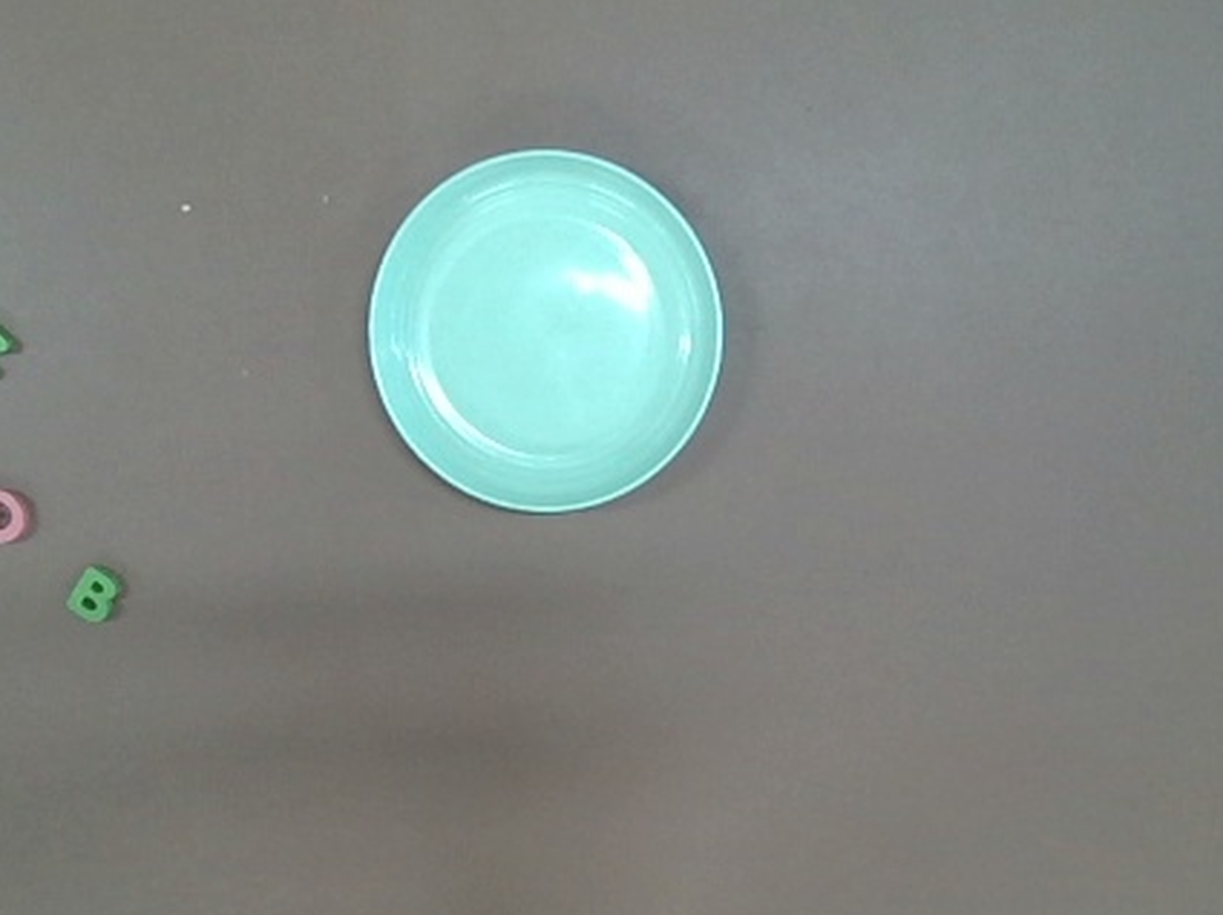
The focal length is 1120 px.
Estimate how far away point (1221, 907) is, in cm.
69.9
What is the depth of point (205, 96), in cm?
62.9
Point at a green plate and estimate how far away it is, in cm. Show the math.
Location: (545, 329)
Opposite edges: (546, 151), (546, 513)
Apparent size = 513 - 151 = 362 px
Actual size ~ 20.1 cm
Depth = focal length * actual size / apparent size = 1120 * 20.1 / 362 = 62.2 cm
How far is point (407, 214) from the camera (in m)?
0.637
